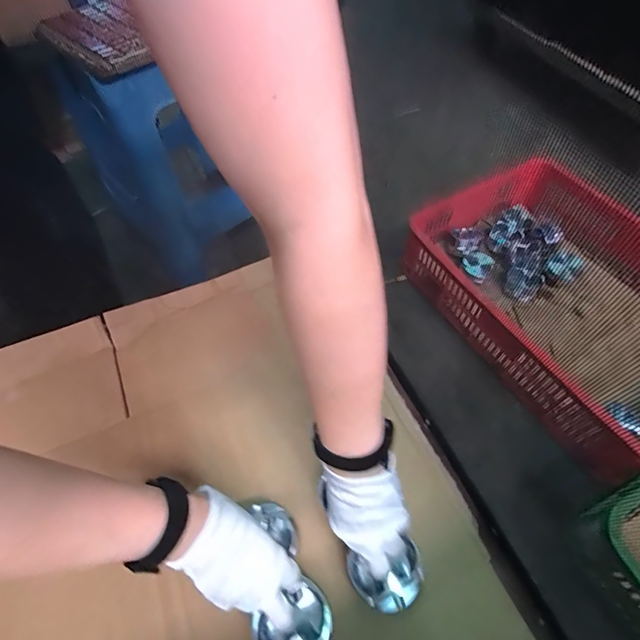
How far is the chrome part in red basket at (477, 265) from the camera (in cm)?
90.6
